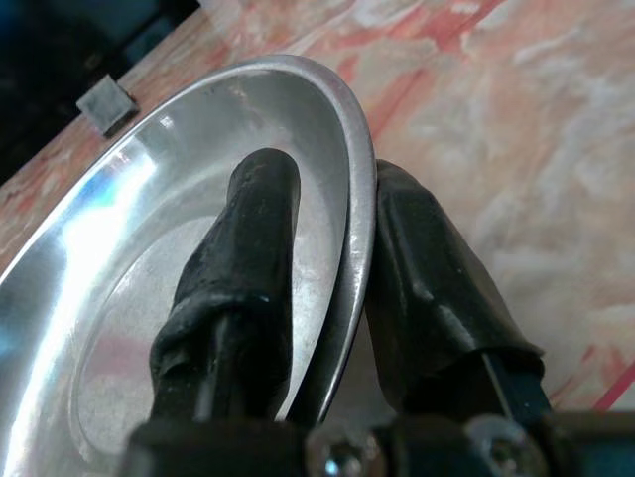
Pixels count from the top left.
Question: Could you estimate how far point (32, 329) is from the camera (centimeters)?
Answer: Looks like 19.1 centimeters.

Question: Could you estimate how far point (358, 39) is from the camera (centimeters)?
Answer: Looks like 30.5 centimeters.

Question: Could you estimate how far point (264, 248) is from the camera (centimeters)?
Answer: Looks like 6.2 centimeters.

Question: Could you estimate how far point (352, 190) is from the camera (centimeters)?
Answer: Looks like 7.9 centimeters.

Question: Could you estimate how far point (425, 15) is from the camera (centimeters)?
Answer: Looks like 27.7 centimeters.

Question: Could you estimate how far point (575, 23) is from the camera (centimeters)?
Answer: Looks like 19.6 centimeters.

